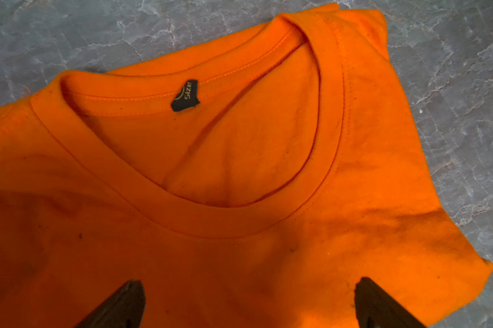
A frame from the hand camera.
how much further forward from the fingertips to the cloth located at column 264, row 195 0.050 m.
Quick one: lateral offset from the jaws to the cloth located at column 264, row 195? 0.010 m right.
Based on the wrist camera, what up or down move of the end effector aligns it with the cloth located at column 264, row 195? 0.011 m up.
